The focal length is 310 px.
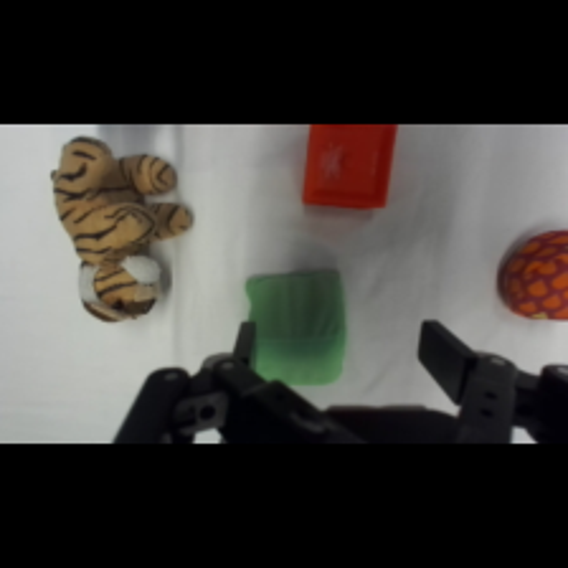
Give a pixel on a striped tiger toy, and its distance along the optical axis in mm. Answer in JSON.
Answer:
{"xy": [115, 226], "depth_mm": 211}

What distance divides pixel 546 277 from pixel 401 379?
13.9 centimetres

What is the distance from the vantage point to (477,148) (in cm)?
24.2

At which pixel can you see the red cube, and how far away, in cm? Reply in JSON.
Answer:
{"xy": [346, 166], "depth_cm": 20.3}

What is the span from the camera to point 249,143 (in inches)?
9.87

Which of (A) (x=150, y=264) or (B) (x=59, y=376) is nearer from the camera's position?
(A) (x=150, y=264)

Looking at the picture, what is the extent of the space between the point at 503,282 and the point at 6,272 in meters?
0.443

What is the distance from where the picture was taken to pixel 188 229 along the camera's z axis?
0.268 m

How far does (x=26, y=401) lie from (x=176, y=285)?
212mm

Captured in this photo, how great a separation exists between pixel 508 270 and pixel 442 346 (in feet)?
0.535

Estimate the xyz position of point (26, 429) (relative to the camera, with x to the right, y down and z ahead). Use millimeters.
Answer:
(-276, 152, 327)

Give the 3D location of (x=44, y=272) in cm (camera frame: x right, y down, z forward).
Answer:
(-22.5, -1.4, 28.6)

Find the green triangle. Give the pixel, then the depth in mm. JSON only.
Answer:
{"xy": [295, 325], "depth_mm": 237}

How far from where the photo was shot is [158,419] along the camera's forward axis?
0.082 meters

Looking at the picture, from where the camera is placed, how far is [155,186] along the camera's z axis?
24.5 centimetres

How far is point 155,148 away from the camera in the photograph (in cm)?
25.6

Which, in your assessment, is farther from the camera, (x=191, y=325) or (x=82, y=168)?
(x=191, y=325)

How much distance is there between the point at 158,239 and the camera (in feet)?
0.860

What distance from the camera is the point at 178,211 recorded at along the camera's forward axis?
0.248 meters

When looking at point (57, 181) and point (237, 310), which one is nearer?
point (57, 181)
